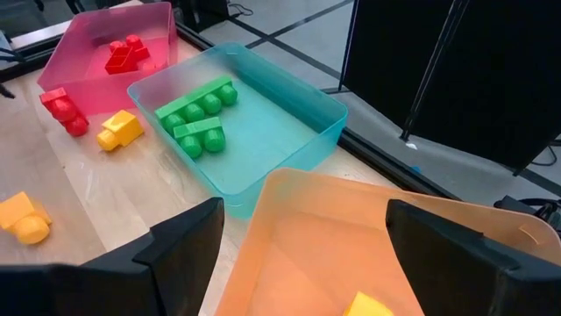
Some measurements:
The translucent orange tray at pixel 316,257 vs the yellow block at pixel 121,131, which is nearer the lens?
the translucent orange tray
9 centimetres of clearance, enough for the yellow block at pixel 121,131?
yes
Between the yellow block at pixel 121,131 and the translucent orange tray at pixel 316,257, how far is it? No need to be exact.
31 centimetres
